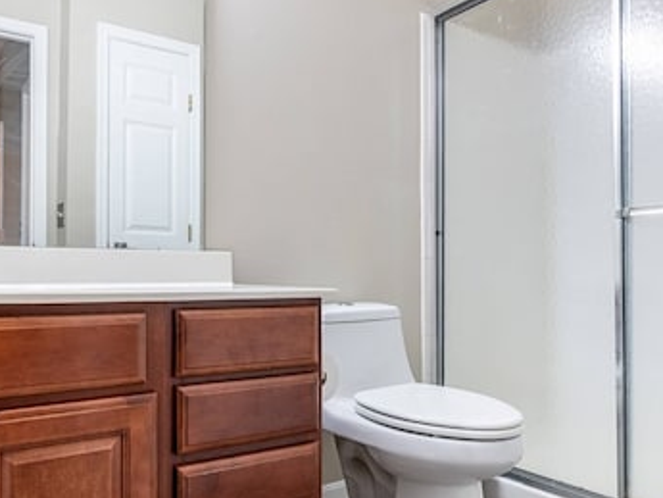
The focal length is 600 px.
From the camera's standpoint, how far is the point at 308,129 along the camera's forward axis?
206 centimetres

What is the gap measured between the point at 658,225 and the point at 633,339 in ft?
1.18

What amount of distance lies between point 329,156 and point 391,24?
62 cm

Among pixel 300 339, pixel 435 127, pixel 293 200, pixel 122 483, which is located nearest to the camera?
pixel 122 483

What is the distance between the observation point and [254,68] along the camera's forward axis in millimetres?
1931

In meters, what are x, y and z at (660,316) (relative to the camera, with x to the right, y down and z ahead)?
(1.00, 0.21, 1.88)

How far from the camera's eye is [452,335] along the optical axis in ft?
7.79

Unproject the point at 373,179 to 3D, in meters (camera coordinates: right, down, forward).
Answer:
(0.15, -0.25, 2.23)

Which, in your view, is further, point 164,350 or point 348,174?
point 348,174

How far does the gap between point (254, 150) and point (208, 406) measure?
96 cm

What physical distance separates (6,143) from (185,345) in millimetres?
731

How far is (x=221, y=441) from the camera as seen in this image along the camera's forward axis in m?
1.22

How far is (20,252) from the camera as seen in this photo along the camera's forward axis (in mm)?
1401

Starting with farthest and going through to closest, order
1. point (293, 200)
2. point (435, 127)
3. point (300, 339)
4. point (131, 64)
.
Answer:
point (435, 127) → point (293, 200) → point (131, 64) → point (300, 339)

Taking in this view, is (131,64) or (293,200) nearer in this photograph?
(131,64)

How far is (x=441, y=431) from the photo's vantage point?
144cm

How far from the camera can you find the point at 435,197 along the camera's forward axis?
7.90 feet

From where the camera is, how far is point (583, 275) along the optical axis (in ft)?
6.84

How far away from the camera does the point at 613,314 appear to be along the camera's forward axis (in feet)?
6.50

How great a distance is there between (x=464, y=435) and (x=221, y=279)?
0.79m

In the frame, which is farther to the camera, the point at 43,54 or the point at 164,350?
the point at 43,54

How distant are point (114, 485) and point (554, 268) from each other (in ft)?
5.43

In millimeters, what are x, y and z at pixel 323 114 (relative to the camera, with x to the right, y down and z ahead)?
(-32, -467, 2098)
